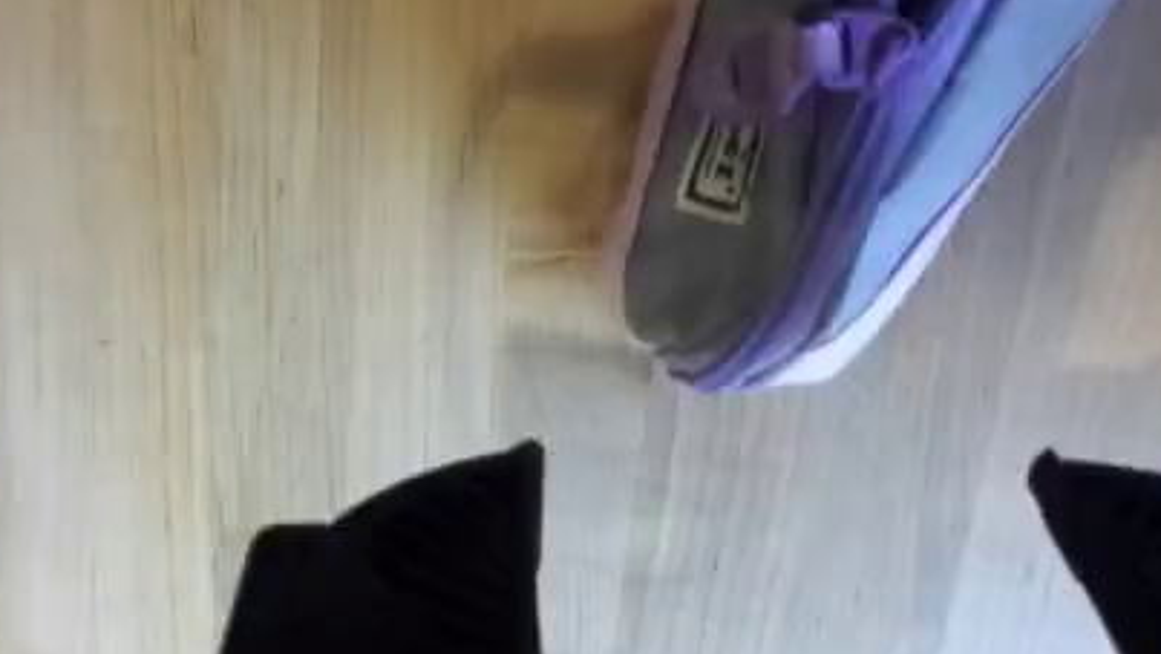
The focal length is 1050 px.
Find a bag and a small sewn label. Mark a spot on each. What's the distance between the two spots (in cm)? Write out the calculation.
Bag: at (885, 27), depth ≈ 18.0 cm
Small sewn label: at (724, 157), depth ≈ 21.2 cm
Gap in the image plane ≈ 2.6 cm
Depth gap = 21.2 − 18.0 = 3.2 cm
Straight-line distance = √(gap in the image plane² + depth gap²) = √(2.6² + 3.2²) = 4.1 cm
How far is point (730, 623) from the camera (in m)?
0.31
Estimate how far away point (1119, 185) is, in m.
0.26
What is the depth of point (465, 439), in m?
0.32
